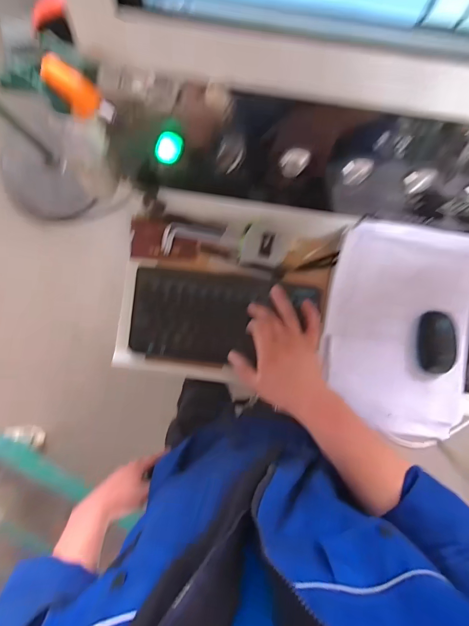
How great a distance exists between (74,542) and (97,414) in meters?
0.886

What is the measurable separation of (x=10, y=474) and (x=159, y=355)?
1031 millimetres

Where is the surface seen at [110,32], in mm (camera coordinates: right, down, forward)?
(-109, -247, 302)

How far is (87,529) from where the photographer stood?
506mm

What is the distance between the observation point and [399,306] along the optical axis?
53.6 cm

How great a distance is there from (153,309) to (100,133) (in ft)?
0.781

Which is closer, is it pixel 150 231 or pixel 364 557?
pixel 364 557

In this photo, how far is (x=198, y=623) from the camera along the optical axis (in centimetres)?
23.4

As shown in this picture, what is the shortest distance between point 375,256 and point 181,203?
1.003ft

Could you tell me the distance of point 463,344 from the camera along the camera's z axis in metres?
0.540

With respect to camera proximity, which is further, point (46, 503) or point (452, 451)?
point (452, 451)

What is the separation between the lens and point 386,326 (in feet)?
1.760

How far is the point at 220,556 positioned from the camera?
0.898ft

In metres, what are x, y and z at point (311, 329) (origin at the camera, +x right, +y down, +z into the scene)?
(0.106, 0.023, 0.477)

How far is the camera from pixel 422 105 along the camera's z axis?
354mm

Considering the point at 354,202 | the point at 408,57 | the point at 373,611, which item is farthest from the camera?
the point at 354,202

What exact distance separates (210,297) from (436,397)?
1.268 feet

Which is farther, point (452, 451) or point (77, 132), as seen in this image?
point (452, 451)

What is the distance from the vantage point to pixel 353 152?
0.583 meters

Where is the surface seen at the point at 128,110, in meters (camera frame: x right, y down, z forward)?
(-0.116, -0.220, 0.375)

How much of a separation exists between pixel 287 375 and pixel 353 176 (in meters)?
0.252

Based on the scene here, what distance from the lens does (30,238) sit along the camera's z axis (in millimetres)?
1583

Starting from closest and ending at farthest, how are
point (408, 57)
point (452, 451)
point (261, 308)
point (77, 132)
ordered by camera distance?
point (408, 57) < point (77, 132) < point (261, 308) < point (452, 451)
